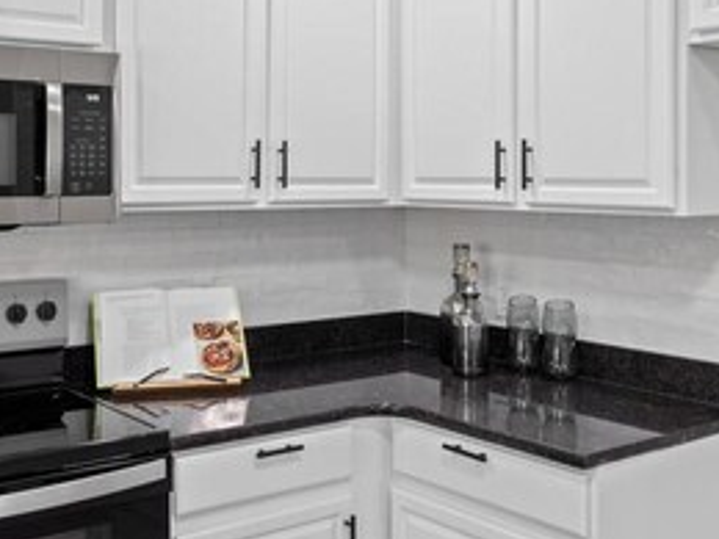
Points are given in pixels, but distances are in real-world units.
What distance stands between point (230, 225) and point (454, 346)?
0.76 meters

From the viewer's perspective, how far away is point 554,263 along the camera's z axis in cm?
306

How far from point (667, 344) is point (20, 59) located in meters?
1.82

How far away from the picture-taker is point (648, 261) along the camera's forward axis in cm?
281

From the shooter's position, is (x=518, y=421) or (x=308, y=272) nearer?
(x=518, y=421)

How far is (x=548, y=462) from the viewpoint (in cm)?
228

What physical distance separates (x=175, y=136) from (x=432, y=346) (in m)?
1.28

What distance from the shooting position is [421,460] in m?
2.59

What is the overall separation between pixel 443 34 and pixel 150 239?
1039 millimetres

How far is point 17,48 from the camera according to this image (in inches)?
86.7

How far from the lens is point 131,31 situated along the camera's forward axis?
96.9 inches

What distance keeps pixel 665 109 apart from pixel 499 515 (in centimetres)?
102

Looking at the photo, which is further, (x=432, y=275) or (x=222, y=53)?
(x=432, y=275)

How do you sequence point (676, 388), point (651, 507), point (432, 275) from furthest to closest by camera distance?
point (432, 275)
point (676, 388)
point (651, 507)

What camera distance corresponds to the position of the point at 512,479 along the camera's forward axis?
2.37 m

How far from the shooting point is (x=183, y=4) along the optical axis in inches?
100

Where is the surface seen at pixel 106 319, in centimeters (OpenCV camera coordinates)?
(-70, 14, 272)

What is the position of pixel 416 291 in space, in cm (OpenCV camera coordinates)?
(19, 7, 349)

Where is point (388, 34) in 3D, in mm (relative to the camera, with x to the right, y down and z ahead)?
(85, -712, 2991)

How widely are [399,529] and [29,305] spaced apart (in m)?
1.13

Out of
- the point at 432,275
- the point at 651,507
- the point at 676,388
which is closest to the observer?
the point at 651,507

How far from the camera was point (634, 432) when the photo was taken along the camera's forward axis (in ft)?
7.81

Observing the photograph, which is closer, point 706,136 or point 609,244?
point 706,136
